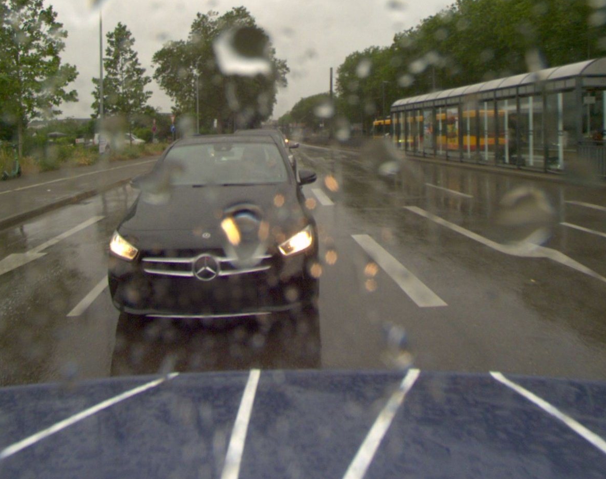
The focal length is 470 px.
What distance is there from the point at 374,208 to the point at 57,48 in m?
15.2

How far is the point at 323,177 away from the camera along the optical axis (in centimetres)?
1658

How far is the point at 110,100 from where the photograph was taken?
1106 inches

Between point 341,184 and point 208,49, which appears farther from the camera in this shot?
point 208,49

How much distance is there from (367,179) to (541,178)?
16.0ft

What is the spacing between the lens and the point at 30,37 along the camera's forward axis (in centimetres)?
1760

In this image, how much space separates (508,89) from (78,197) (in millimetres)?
13603

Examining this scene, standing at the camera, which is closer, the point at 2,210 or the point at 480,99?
the point at 2,210

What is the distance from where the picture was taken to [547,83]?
13.4m

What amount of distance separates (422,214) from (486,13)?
4945cm

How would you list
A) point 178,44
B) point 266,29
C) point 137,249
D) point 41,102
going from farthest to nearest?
point 266,29 → point 178,44 → point 41,102 → point 137,249

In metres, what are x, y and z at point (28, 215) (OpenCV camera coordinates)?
(-5.74, -0.46, 9.38)

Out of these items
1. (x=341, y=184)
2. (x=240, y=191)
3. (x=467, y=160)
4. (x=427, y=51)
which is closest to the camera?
(x=240, y=191)

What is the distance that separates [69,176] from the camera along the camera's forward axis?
1686 centimetres

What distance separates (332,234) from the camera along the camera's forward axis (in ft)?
25.7

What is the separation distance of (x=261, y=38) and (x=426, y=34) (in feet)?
85.9

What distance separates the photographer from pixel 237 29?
182 ft

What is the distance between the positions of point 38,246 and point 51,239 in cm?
48

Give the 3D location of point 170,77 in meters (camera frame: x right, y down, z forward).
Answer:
(-16.97, -20.28, 55.74)

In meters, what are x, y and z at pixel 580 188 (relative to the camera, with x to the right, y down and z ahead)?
(6.52, -1.30, 11.89)

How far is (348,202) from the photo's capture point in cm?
1085

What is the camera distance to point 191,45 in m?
61.3
